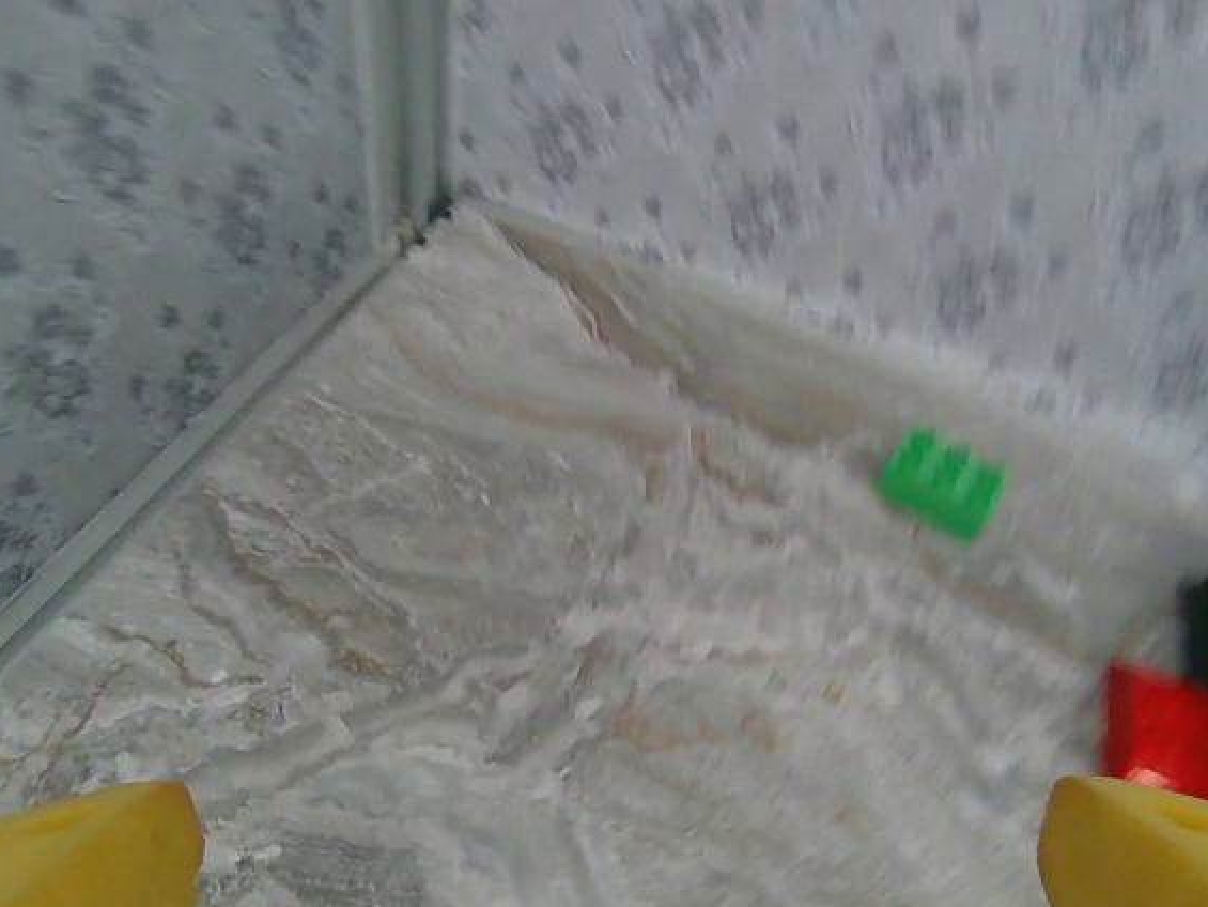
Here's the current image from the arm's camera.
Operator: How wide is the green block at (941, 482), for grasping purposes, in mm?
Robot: Close to 49 millimetres.
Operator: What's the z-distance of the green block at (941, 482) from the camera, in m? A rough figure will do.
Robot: The green block at (941, 482) sits about 0.36 metres away.
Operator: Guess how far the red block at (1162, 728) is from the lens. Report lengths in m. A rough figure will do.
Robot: 0.29 metres.
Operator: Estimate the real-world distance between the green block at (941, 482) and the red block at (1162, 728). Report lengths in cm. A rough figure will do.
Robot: They're about 12 centimetres apart.
